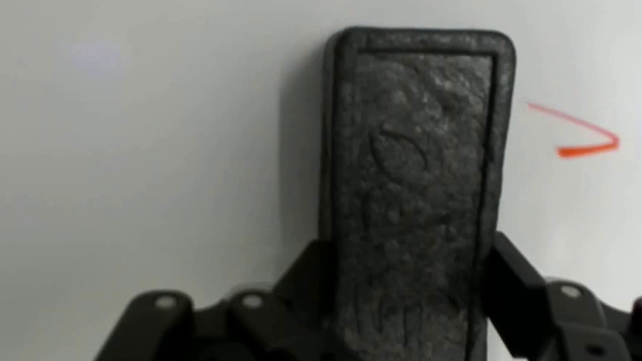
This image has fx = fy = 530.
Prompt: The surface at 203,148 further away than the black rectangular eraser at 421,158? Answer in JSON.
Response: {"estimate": true}

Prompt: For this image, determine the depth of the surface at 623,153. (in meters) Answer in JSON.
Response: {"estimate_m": 0.185}

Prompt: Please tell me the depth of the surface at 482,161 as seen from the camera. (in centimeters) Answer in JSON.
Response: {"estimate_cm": 14.8}

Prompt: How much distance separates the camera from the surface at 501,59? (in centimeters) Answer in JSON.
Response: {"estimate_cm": 14.3}

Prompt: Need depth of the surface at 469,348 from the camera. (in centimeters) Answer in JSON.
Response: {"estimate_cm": 15.9}

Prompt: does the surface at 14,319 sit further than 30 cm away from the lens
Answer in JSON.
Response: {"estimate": false}

